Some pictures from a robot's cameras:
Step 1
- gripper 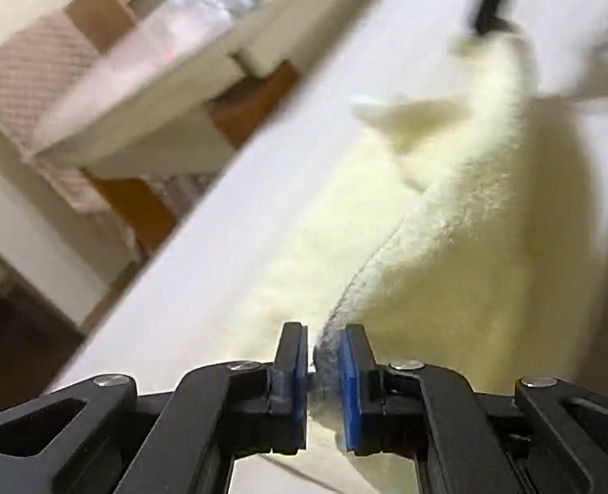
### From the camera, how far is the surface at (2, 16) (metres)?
1.705

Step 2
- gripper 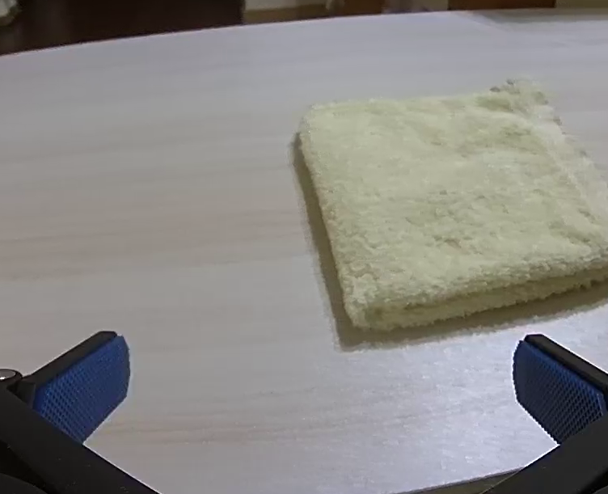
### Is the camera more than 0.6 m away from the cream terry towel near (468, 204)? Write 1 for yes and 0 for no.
0

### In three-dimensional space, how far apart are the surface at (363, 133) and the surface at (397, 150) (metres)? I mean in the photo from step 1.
0.078

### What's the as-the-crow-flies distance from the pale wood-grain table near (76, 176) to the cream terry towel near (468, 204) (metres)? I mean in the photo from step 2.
0.205

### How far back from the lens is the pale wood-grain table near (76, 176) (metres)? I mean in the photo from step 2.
0.314

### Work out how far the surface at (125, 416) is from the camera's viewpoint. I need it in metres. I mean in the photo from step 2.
0.205

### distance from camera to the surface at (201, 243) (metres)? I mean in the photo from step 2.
0.271

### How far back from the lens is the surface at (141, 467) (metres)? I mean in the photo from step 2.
0.190

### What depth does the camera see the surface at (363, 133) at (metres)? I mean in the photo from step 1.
0.446

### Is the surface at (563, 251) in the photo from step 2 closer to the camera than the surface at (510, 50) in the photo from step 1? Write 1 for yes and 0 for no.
1

